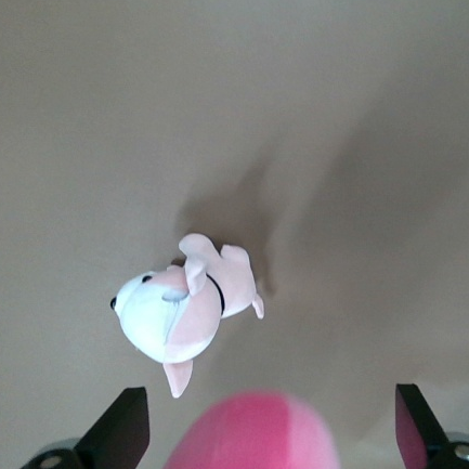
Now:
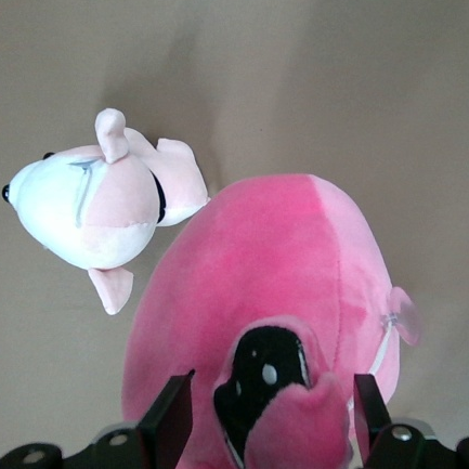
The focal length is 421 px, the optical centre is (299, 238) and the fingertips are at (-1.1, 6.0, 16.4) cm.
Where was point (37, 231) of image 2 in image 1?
[134, 340]
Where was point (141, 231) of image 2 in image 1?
[207, 341]
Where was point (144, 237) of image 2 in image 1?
[208, 341]
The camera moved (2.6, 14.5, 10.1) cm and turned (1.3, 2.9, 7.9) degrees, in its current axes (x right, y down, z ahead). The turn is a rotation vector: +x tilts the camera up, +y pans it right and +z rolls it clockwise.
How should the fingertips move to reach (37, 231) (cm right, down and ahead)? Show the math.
In image 1: (134, 340)
Lens distortion: small
Without the rotation = (134, 340) rotated by (-1.3, -2.9, -7.9) degrees = (125, 376)
Parallax in y = 376 − 231 = 145 px
Pixels from centre = 376 − 238 = 138 px
Depth = (focal length × move down − pixels from centre × move ahead) / parallax = (421 × 14.5 − 138 × 10.1) / 145 = (6104.5 − 1393.8) / 145 = 4710.7 / 145 = 32.5 cm
Right of the camera ≈ -20.5 cm
Down from the camera ≈ -0.6 cm
From the fingertips = (right, down, depth) − fingertips = (-20.5, -0.6, 32.5) − (-1.1, 6.0, 16.4) = (-19.4, -6.6, 16.1) cm
Would closing now pinch that exact spot? no
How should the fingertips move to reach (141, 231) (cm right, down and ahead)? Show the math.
In image 1: (207, 341)
Lens distortion: small
Without the rotation = (207, 341) rotated by (-1.3, -2.9, -7.9) degrees = (200, 366)
Parallax in y = 366 − 231 = 135 px
Pixels from centre = 366 − 238 = 128 px
Depth = (focal length × move down − pixels from centre × move ahead) / parallax = (421 × 14.5 − 128 × 10.1) / 135 = (6104.5 − 1292.8) / 135 = 4811.7 / 135 = 35.6 cm
Right of the camera = (x − centre x) × depth / focal length = (141 − 299) × 35.6 / 421 = -13.4 cm
Down from the camera = (y − centre y) × depth / focal length = (231 − 238) × 35.6 / 421 = -0.6 cm
From the fingertips = (right, down, depth) − fingertips = (-13.4, -0.6, 35.6) − (-1.1, 6.0, 16.4) = (-12.3, -6.6, 19.2) cm
Would closing now pinch that exact spot? no
